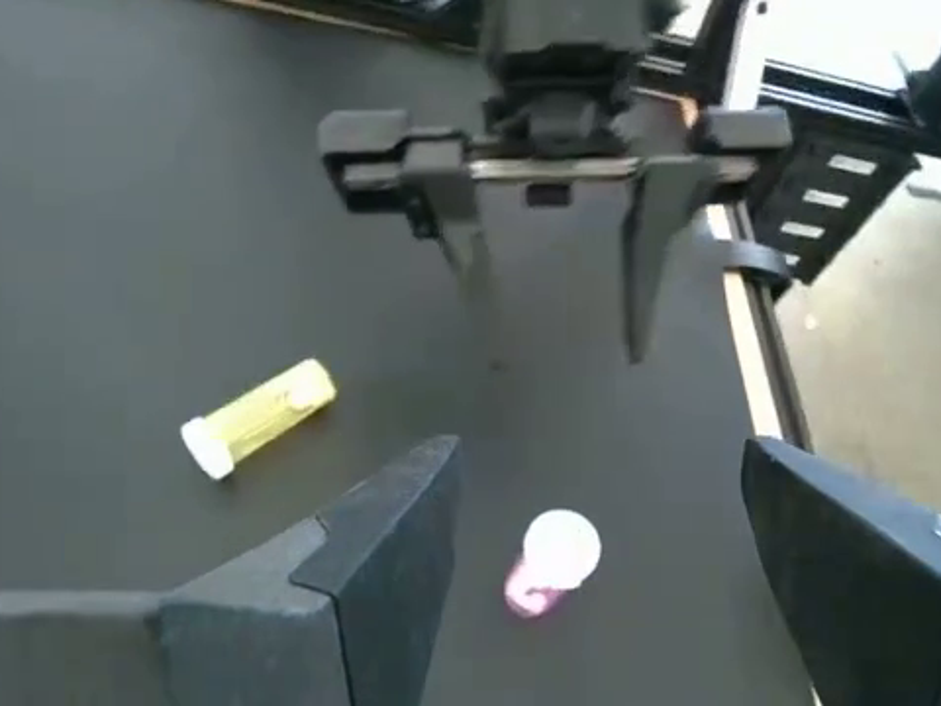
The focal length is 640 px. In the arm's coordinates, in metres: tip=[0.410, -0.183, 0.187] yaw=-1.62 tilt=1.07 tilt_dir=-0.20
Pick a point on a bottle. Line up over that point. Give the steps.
Bottle: at (551, 555)
Where the gripper would land: (439, 698)
Gap right in the image ~ 0.027 m
Gap up in the image ~ 0.035 m
Image right, in the arm's axes = (cos(yaw), sin(yaw)) = (cos(-1.62), sin(-1.62)) = (-0.049, -0.999)
Image up, in the arm's axes = (-sin(yaw), cos(yaw)) = (0.999, -0.049)
Move = gap right * image right + gap up * image up = 0.027 * (-0.049, -0.999) + 0.035 * (0.999, -0.049) = (0.034, -0.029) m
Goal = tip + move = (0.410, -0.183) + (0.034, -0.029) = (0.444, -0.212) m
Length of the move = sqrt(0.034**2 + (-0.029)**2) = 0.045 m
Lined up before moving (within 0.02 m)? 0.045 >= 0.02, so no
